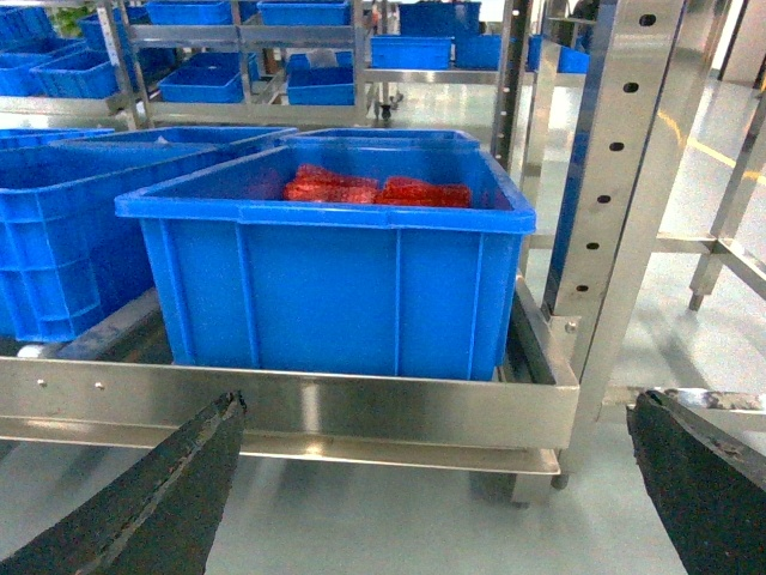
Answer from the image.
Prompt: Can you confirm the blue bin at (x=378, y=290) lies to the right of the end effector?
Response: No

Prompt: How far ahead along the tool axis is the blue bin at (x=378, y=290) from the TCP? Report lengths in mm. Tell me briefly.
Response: 281 mm from the fingertips.

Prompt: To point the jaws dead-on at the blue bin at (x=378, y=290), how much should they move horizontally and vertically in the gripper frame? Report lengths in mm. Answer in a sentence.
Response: You'd move 23 mm left and 128 mm down.

